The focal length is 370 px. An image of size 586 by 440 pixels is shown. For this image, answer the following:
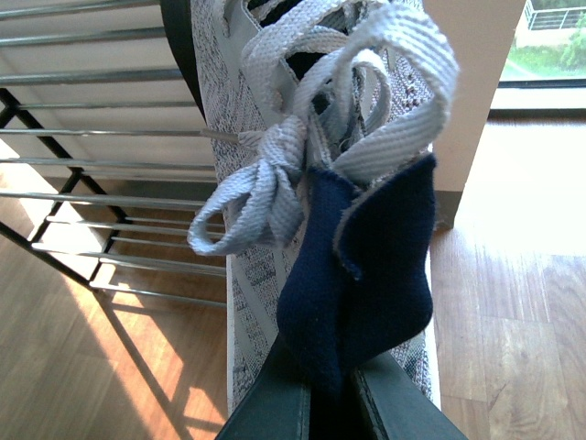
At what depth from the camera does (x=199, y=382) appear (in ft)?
2.19

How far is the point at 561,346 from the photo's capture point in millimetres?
558

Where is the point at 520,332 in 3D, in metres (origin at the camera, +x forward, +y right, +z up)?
(0.579, 0.364, -0.173)

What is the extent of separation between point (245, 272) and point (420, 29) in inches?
3.05

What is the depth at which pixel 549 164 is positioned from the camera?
0.73 meters

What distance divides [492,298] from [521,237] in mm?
139

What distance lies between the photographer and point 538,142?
0.76 metres

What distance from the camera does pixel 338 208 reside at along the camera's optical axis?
0.208ft

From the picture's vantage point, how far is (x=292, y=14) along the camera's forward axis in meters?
0.08

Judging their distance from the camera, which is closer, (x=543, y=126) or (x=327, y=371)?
(x=327, y=371)

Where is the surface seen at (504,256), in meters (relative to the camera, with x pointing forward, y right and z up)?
(0.650, 0.378, -0.057)

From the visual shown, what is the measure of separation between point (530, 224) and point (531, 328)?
0.20 metres

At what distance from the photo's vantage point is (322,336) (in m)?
0.06

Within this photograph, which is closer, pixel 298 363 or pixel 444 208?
pixel 298 363

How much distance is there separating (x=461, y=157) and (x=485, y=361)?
1.056 feet

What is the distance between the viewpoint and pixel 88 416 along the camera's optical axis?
66.2 centimetres

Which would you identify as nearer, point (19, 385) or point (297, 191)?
point (297, 191)

